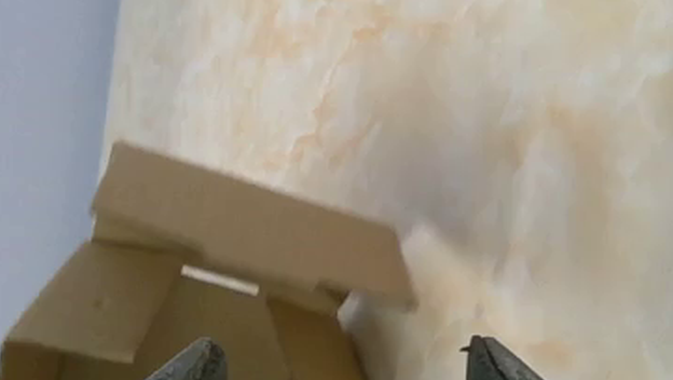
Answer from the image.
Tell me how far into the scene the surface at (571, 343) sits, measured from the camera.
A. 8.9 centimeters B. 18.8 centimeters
B
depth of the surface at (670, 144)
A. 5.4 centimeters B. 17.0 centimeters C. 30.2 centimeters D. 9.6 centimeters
B
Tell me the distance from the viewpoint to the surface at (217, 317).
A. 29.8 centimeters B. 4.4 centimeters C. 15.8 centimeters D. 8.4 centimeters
A
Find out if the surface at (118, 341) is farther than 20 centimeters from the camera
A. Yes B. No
A
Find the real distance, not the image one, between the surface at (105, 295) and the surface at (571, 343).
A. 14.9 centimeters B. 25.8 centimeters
A
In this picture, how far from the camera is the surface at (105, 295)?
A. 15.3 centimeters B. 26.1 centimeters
B
